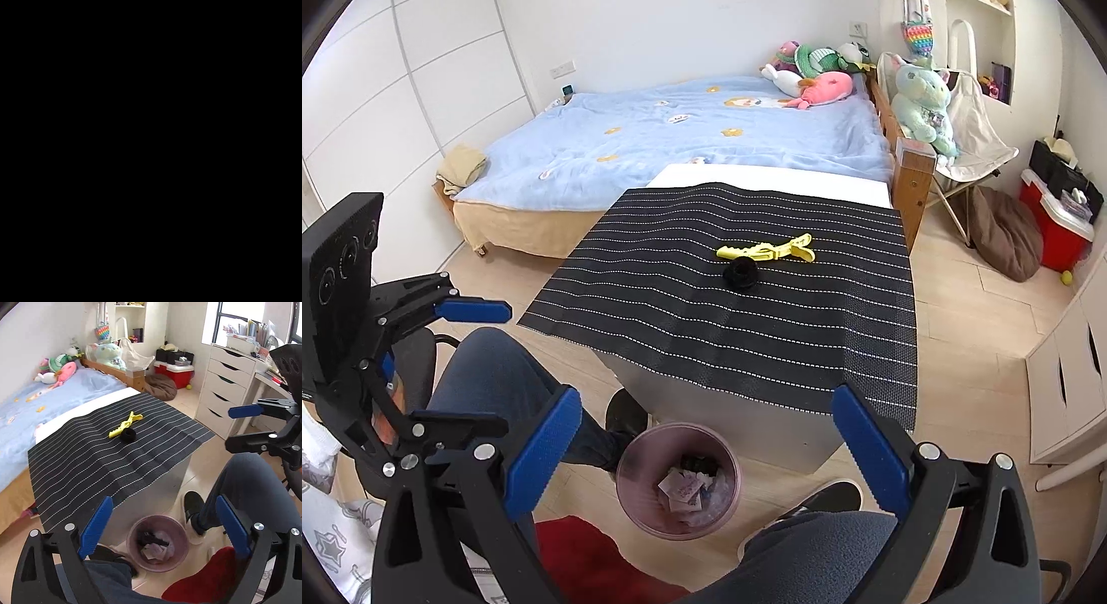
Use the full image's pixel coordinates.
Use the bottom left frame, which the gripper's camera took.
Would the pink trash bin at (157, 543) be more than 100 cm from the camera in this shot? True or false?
false
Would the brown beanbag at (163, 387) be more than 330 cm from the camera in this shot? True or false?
false
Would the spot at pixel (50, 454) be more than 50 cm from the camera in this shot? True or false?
false
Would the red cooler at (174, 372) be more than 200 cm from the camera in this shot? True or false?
false
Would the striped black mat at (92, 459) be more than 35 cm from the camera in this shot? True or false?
false
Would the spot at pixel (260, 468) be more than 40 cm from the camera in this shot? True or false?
false
